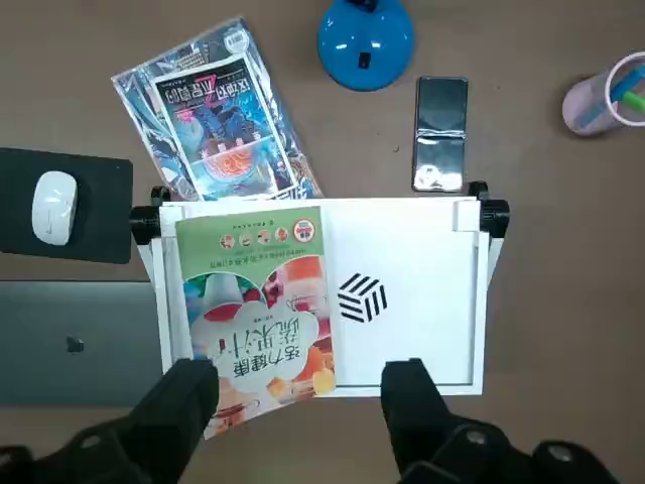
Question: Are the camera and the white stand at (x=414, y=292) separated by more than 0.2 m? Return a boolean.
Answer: true

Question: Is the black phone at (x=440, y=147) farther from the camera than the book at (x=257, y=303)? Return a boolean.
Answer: true

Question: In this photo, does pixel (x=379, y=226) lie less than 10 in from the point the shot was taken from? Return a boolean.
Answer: false

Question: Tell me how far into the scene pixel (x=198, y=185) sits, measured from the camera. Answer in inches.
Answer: Roughly 23.3 in from the viewpoint.

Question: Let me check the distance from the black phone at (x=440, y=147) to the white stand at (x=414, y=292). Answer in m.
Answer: Roughly 0.231 m.

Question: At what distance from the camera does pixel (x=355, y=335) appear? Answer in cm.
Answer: Estimated at 51.4 cm.

